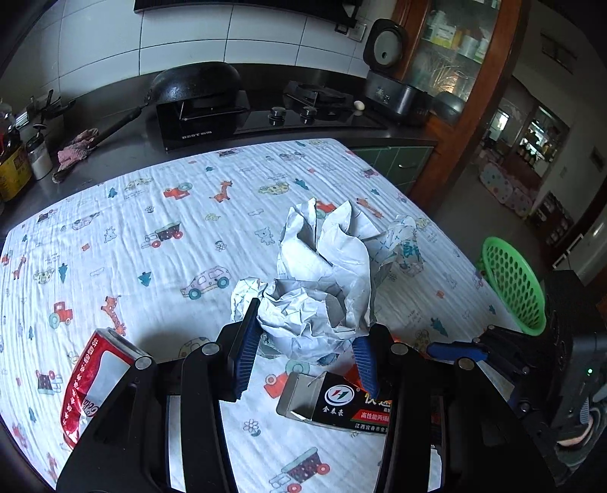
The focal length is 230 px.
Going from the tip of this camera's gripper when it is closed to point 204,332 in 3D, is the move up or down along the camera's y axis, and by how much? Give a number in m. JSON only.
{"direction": "down", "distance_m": 0.044}

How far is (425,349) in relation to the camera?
0.217m

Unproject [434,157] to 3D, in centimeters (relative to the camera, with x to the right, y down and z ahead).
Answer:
(65.9, -44.2, 100.2)

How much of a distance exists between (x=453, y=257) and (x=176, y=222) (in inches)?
16.23

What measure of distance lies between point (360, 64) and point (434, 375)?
1.375 meters

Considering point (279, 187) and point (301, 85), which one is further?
point (301, 85)

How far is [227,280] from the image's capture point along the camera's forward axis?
0.229 meters

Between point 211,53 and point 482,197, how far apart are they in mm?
3610

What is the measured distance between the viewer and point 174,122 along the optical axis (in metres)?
0.479

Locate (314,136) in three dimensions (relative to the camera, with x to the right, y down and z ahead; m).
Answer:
(0.023, -0.275, 0.549)

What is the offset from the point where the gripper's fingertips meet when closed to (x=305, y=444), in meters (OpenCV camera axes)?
(0.001, 0.128, 0.009)

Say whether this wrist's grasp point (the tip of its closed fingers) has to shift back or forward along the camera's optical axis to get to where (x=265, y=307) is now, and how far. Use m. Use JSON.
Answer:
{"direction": "back", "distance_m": 0.034}

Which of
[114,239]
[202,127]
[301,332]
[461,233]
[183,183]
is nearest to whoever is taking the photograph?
[301,332]

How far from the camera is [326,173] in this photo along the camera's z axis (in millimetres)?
402

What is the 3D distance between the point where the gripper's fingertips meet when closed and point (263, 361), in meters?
0.092

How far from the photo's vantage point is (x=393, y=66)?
89.9 cm

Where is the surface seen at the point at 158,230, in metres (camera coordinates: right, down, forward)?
(-0.181, -0.018, 0.248)

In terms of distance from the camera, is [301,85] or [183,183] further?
[301,85]

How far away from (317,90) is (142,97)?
0.643m

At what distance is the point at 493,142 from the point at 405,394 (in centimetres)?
619.1

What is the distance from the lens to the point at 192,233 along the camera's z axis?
0.843 feet

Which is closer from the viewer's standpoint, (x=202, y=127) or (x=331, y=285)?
(x=331, y=285)

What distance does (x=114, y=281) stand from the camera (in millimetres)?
191

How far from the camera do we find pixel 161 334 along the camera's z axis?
6.87 inches

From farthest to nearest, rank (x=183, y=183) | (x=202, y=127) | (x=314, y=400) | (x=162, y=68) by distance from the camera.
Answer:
(x=162, y=68), (x=202, y=127), (x=183, y=183), (x=314, y=400)

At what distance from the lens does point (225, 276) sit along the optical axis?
231mm

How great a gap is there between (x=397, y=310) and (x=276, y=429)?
180 millimetres
